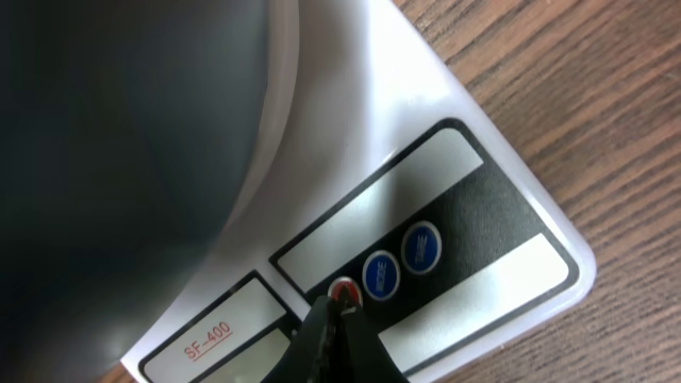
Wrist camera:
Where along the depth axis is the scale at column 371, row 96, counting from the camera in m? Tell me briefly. Around 0.090 metres.
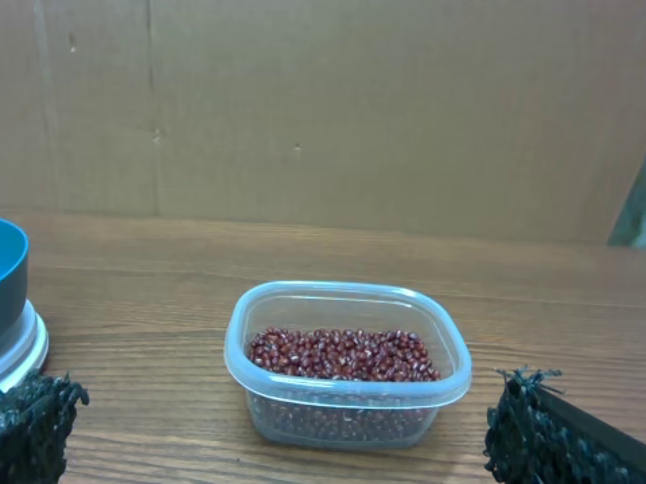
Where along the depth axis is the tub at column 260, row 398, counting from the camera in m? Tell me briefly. Around 0.264 metres.
